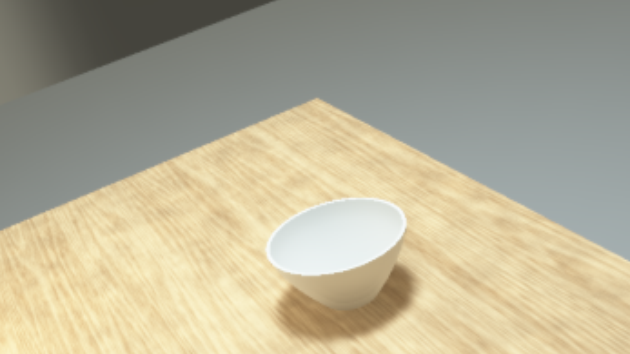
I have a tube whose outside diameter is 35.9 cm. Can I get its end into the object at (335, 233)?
No
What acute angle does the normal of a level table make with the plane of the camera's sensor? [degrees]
Approximately 25°
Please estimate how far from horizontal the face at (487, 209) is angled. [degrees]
Approximately 0°
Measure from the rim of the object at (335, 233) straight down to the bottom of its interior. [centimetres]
Approximately 8.7 cm
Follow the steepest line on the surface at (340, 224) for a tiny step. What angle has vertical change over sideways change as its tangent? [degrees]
Approximately 63°
